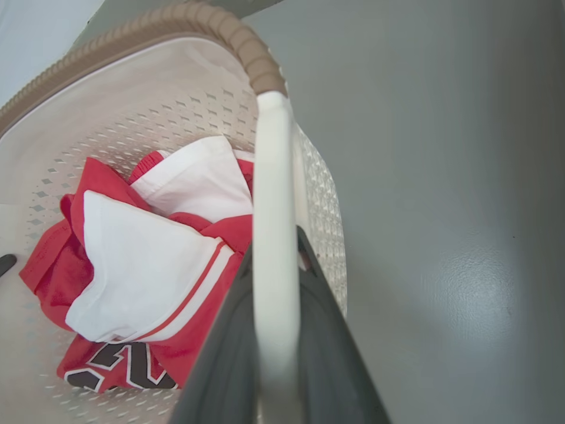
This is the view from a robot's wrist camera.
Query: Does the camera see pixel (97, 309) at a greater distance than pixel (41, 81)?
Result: yes
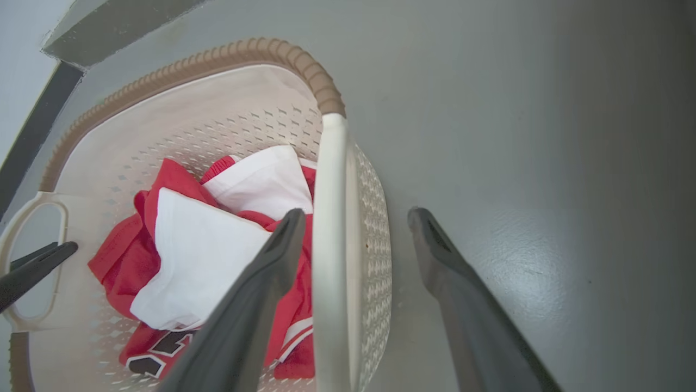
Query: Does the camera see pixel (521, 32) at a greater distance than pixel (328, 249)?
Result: yes
